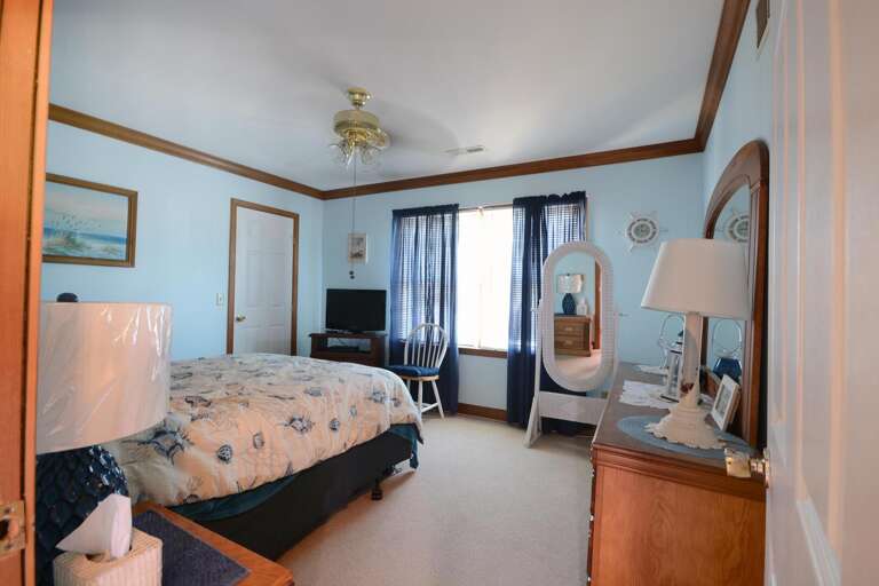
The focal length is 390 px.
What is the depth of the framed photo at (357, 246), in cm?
467.2
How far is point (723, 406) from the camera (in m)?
1.280
